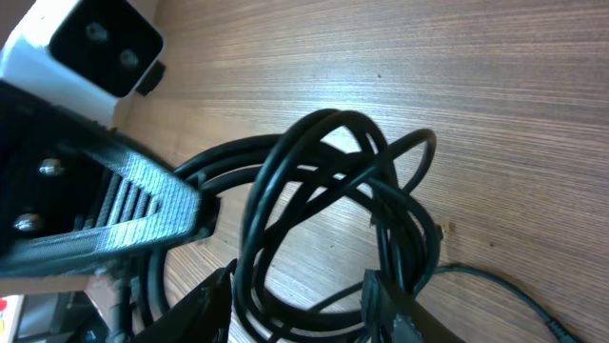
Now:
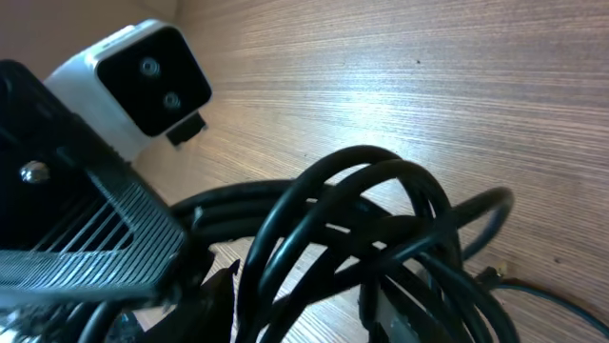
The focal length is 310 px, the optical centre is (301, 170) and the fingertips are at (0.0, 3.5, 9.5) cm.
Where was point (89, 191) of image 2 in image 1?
[104, 171]
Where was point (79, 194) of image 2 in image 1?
[98, 176]
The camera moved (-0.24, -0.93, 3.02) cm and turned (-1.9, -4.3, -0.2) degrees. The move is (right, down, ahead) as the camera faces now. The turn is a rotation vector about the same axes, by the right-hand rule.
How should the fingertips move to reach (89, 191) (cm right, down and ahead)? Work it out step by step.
Same point in image 1: (104, 171)
Lens distortion: small
With the camera's turn undone = (104, 171) rotated by (1.9, 4.3, 0.2) degrees = (135, 160)
Shift in x = 135 - 89 = 46 px
Pixels from centre = 135 - 301 = -166 px
Depth = (focal length * move right - pixels from centre * move ahead) / shift = (310 * (-0.24) - (-166) * 3.02) / 46 = (-74.4 - (-501.32)) / 46 = 426.92 / 46 = 9.3 cm
Right of the camera = (x - centre x) * depth / focal length = (89 - 301) * 9.3 / 310 = -6.4 cm
Down from the camera = (y - centre y) * depth / focal length = (191 - 170) * 9.3 / 310 = 0.6 cm
Offset = (right, down, depth) - fingertips = (-6.4, 0.6, 9.3) - (0.0, 3.5, 9.5) = (-6.4, -2.9, -0.2) cm
Between the fingers? no
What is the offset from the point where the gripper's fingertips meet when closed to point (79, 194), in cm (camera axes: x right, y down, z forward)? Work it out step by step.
Same point in image 1: (98, 176)
Lens distortion: small
With the camera's turn undone = (98, 176) rotated by (1.9, 4.3, 0.2) degrees = (130, 165)
Shift in x = 130 - 79 = 51 px
Pixels from centre = 130 - 301 = -171 px
Depth = (focal length * move right - pixels from centre * move ahead) / shift = (310 * (-0.24) - (-171) * 3.02) / 51 = (-74.4 - (-516.42)) / 51 = 442.02 / 51 = 8.7 cm
Right of the camera = (x - centre x) * depth / focal length = (79 - 301) * 8.7 / 310 = -6.2 cm
Down from the camera = (y - centre y) * depth / focal length = (194 - 170) * 8.7 / 310 = 0.7 cm
Offset = (right, down, depth) - fingertips = (-6.2, 0.7, 8.7) - (0.0, 3.5, 9.5) = (-6.2, -2.8, -0.8) cm
Between the fingers? no
